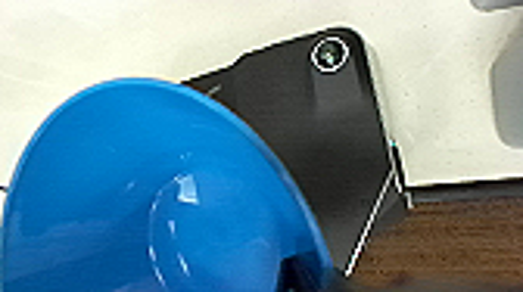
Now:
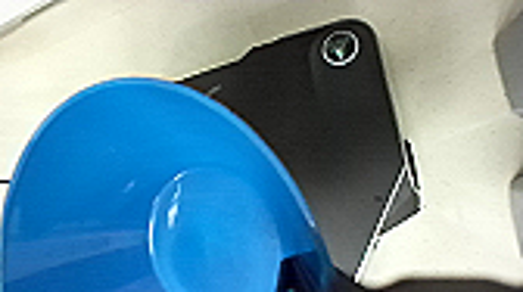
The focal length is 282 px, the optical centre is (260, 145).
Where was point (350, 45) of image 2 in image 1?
[338, 51]
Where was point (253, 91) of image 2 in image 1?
[245, 96]
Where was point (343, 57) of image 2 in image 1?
[333, 63]
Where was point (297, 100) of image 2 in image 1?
[288, 105]
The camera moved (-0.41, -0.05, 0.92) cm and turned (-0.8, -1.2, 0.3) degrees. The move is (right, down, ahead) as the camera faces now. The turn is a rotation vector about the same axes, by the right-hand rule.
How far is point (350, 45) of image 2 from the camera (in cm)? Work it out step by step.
In image 1: (338, 51)
Lens distortion: small
Corrected for the turn = (338, 51) rotated by (0.8, 1.2, -0.3) degrees = (344, 46)
Parallax in x = 344 - 350 = -6 px, too small to triangulate
Estimated depth ≈ 42.3 cm
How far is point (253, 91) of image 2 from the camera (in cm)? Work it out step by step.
In image 1: (245, 96)
Lens distortion: small
Corrected for the turn = (245, 96) rotated by (0.8, 1.2, -0.3) degrees = (251, 92)
Parallax in x = 251 - 253 = -2 px, too small to triangulate
Estimated depth ≈ 47.8 cm
